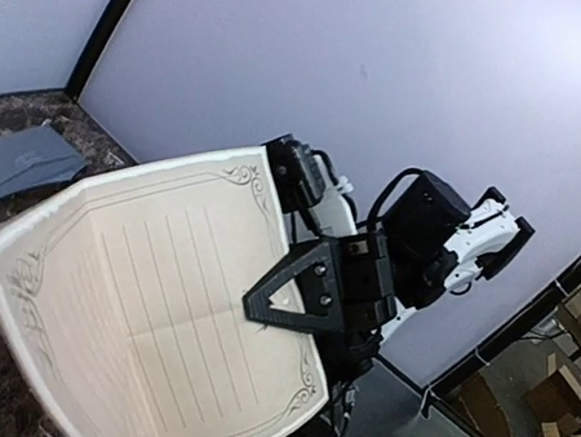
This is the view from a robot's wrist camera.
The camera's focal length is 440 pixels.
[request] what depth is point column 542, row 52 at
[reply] 0.606 m
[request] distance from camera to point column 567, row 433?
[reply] 2.737 m
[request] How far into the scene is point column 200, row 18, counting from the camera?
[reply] 0.788 m
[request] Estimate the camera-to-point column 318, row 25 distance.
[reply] 0.720 m
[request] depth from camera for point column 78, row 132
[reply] 0.776 m
